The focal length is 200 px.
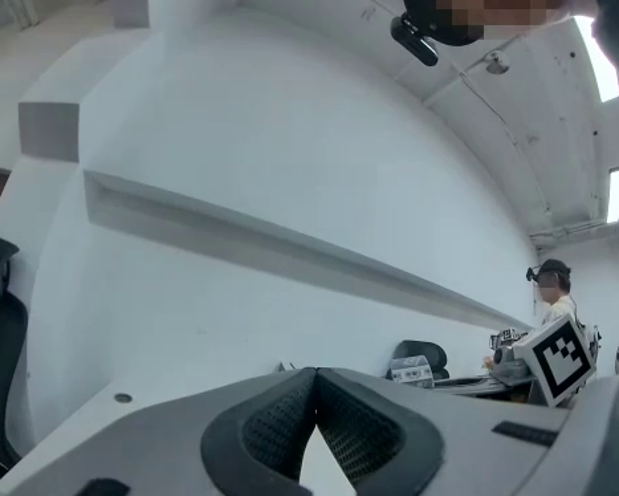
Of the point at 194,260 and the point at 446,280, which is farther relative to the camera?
the point at 446,280

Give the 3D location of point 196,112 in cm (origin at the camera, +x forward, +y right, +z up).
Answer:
(65.2, -43.3, 53.6)

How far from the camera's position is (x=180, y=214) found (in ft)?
2.29

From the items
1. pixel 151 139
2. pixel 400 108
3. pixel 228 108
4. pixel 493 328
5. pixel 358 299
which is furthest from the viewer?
pixel 493 328

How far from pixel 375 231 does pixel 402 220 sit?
0.21 meters

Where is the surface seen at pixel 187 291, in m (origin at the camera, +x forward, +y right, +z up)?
(0.654, -0.446, -0.150)

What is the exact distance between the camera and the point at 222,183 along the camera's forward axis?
0.64 meters

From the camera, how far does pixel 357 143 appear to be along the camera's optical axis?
945 millimetres

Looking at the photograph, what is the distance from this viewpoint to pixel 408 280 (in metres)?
1.03

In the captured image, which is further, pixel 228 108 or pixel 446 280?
pixel 446 280

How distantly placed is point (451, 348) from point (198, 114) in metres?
2.00

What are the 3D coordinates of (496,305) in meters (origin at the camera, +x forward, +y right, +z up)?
(1.355, 1.693, -0.482)

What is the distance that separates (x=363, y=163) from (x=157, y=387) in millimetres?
1297

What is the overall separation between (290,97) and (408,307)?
126.2cm

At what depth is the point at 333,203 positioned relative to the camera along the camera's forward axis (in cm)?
80.1

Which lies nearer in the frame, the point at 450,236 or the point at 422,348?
the point at 422,348

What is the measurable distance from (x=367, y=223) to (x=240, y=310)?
25.13 inches

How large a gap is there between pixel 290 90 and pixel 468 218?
4.933 ft

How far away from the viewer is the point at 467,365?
1.25 metres

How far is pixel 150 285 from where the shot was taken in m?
0.60

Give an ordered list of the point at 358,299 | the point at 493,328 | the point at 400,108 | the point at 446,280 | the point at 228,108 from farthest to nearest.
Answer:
1. the point at 493,328
2. the point at 400,108
3. the point at 446,280
4. the point at 358,299
5. the point at 228,108

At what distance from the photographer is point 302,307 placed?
812 millimetres

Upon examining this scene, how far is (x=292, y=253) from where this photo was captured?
839 mm
